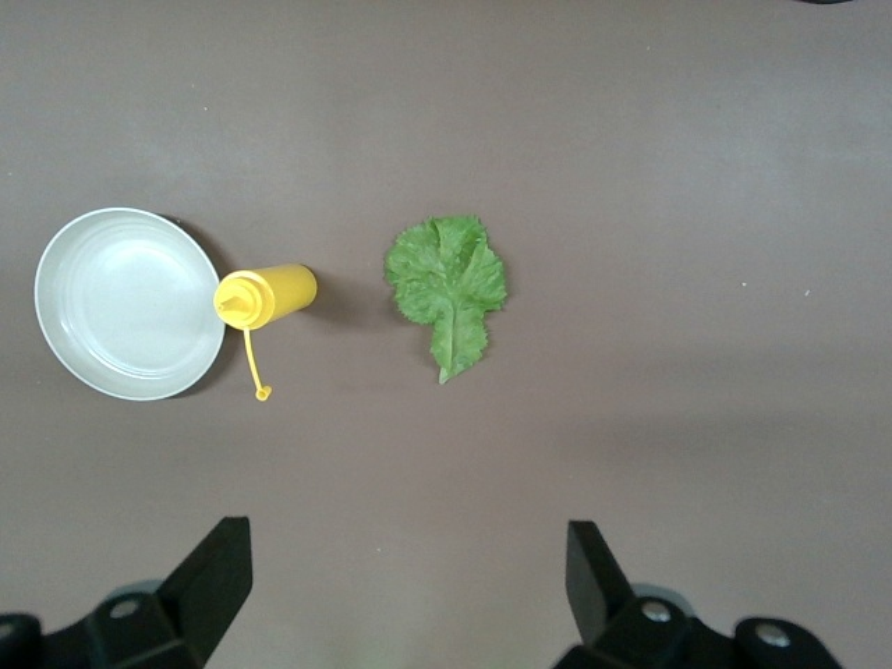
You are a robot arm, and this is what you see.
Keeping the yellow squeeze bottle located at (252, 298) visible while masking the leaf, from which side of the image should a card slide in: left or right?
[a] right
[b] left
a

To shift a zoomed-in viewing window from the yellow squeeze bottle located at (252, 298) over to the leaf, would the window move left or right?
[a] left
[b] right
b

